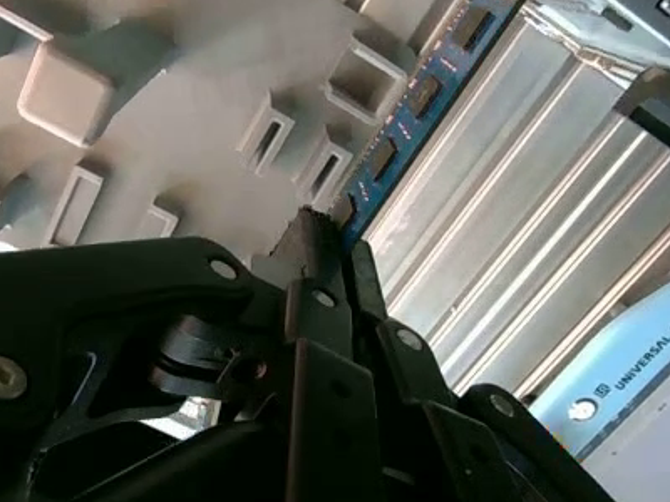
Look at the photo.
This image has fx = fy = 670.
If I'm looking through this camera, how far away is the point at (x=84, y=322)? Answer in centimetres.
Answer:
Somewhere near 9 cm.
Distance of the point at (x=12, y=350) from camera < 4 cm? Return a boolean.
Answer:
false
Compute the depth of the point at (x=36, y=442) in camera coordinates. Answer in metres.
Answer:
Roughly 0.07 m from the viewpoint.
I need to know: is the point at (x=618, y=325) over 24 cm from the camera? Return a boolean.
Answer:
true
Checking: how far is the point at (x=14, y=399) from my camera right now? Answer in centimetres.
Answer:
The camera is 7 cm from the point at (x=14, y=399).
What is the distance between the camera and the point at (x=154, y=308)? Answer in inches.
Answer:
Somewhere near 4 in.
